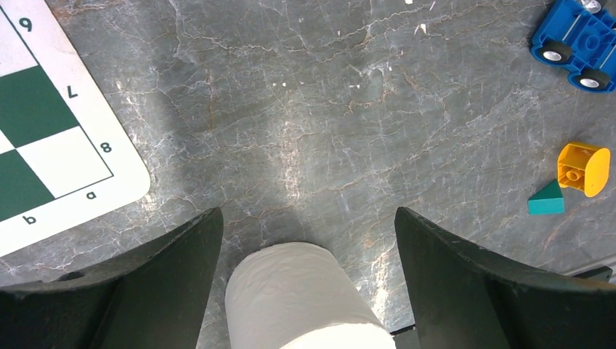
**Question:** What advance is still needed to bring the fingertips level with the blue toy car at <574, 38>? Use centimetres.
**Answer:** 19.5 cm

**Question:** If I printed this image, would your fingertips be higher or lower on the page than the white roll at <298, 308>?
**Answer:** higher

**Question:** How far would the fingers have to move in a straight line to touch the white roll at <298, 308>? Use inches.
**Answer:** 3.5 in

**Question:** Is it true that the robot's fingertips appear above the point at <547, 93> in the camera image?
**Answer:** no

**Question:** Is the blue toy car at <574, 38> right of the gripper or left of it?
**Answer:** right

